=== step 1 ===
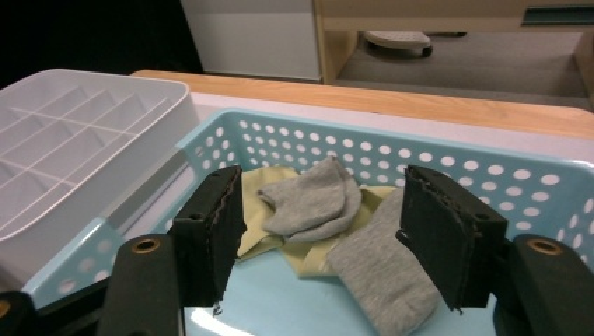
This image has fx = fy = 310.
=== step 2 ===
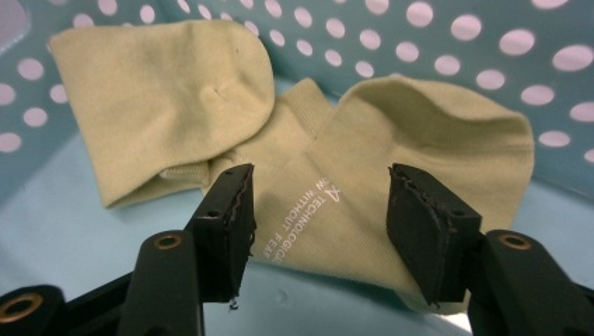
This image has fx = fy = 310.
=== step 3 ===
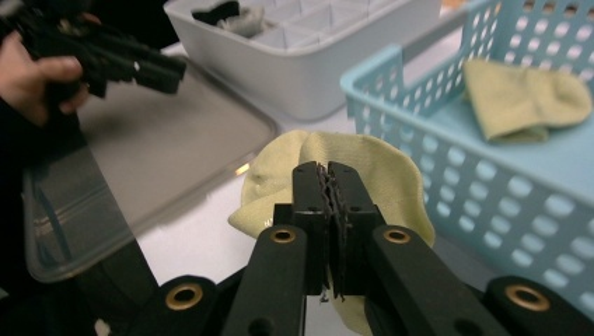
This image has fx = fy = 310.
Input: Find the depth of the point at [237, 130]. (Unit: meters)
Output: 0.31
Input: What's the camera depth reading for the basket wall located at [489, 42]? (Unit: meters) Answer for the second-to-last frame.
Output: 0.09
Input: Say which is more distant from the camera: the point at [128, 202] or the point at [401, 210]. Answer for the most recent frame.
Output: point at [128, 202]
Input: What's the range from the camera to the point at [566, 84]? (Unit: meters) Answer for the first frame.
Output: 1.36
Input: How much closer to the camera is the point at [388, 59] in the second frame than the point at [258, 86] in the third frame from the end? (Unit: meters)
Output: 0.41
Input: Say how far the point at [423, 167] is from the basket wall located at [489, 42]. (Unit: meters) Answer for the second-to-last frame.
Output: 0.05
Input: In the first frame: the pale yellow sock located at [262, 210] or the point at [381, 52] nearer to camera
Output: pale yellow sock located at [262, 210]
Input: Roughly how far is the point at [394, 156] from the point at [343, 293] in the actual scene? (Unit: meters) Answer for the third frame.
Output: 0.07
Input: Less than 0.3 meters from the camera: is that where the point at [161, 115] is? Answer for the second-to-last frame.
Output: Yes
